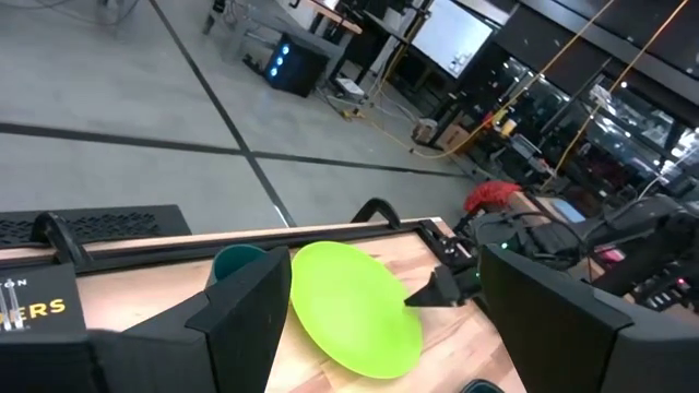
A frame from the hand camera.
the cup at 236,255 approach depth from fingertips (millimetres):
243
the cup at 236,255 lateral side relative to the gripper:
left
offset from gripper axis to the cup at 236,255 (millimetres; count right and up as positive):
-138, -133
